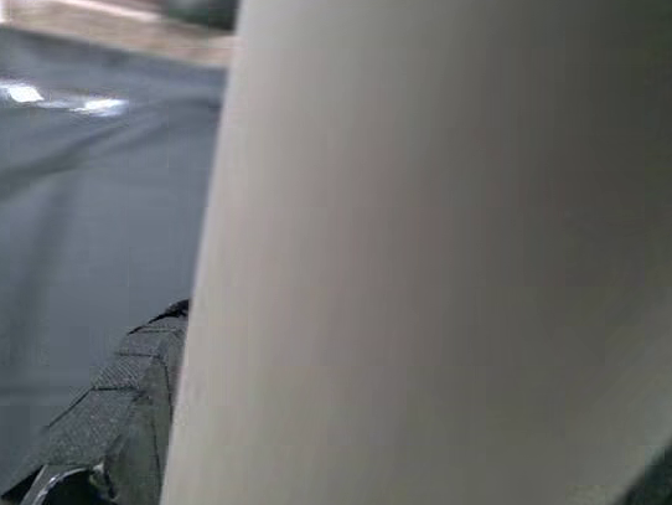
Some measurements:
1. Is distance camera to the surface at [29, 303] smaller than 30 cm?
Yes.
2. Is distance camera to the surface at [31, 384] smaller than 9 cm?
No.
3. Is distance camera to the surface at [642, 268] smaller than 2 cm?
No.
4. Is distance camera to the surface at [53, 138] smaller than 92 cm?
Yes.
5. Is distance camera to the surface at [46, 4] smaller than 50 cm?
No.
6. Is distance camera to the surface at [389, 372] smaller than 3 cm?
No.
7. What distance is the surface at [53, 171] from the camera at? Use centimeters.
33.9
